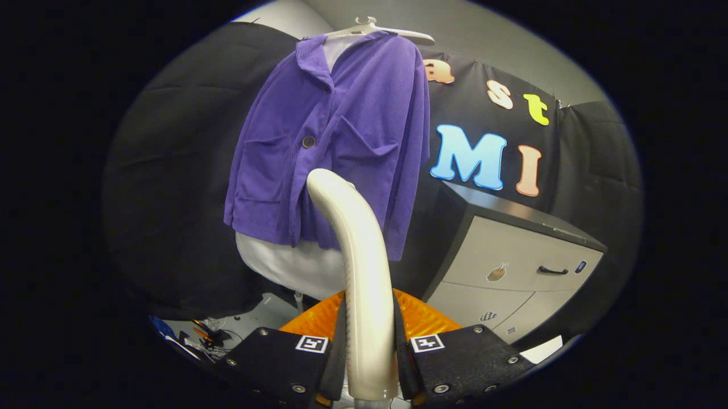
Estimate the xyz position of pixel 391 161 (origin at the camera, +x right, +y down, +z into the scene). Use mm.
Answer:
(33, -90, 279)

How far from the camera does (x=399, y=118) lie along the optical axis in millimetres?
267

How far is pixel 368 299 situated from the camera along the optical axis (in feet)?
0.330

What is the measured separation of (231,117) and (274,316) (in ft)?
4.133

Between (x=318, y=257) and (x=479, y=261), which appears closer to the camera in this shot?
(x=479, y=261)

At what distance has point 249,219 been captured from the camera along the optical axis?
327 mm

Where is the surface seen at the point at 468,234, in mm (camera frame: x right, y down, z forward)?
(154, 42, 263)

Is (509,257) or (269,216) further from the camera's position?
(269,216)

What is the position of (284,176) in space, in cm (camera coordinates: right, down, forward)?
(-15.1, -7.2, 30.0)

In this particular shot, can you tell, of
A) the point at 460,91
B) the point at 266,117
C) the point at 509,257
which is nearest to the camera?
the point at 509,257

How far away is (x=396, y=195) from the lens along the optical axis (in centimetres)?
31.1

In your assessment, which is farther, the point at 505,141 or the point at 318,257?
the point at 505,141

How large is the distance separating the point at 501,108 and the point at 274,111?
103.1cm

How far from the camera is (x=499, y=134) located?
68.0 centimetres

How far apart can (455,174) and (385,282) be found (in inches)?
31.28

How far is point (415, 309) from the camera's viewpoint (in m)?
0.101

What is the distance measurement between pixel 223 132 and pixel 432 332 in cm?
101.0

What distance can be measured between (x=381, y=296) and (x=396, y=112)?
0.297 m

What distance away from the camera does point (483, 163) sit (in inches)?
28.72

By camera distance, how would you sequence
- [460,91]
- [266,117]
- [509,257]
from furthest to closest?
1. [460,91]
2. [266,117]
3. [509,257]

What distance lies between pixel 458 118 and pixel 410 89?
63.7 cm

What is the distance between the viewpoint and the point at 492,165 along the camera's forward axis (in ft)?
2.364

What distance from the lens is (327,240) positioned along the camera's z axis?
0.295 meters
